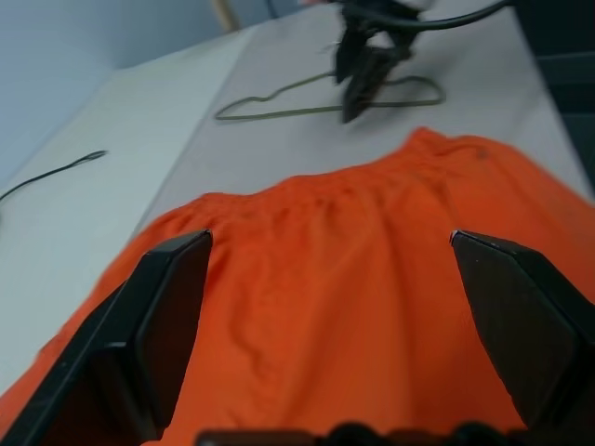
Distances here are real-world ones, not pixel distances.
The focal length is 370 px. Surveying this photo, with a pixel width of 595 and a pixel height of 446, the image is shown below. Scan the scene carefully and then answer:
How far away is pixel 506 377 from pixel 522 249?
28mm

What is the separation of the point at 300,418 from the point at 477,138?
0.728 feet

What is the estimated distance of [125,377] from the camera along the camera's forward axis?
62 mm

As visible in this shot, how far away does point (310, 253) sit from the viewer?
241 millimetres

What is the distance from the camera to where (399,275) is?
0.659 feet

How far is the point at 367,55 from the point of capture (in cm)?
31.5

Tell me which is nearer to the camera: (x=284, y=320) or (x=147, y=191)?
(x=284, y=320)

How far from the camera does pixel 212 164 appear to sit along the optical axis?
411 millimetres

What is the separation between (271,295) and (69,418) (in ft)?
0.592

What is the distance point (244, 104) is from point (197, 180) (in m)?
0.143

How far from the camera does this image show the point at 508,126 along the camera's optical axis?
10.99 inches

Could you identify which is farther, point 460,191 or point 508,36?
point 508,36

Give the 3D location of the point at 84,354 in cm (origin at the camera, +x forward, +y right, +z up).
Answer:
(5.9, -3.4, -2.1)

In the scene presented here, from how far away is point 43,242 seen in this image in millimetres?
444

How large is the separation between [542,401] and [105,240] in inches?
16.17

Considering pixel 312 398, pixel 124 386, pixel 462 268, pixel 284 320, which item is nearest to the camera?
pixel 124 386

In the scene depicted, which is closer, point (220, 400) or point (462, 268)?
point (462, 268)

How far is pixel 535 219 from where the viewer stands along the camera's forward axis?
0.672ft

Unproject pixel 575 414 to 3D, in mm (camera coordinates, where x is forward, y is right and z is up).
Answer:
(62, 48, -32)

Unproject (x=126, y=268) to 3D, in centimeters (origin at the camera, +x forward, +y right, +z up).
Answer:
(30.4, -14.0, -3.5)

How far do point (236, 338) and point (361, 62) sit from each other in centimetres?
25.2

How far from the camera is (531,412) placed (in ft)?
0.230

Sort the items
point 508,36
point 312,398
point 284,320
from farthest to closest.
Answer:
point 508,36, point 284,320, point 312,398
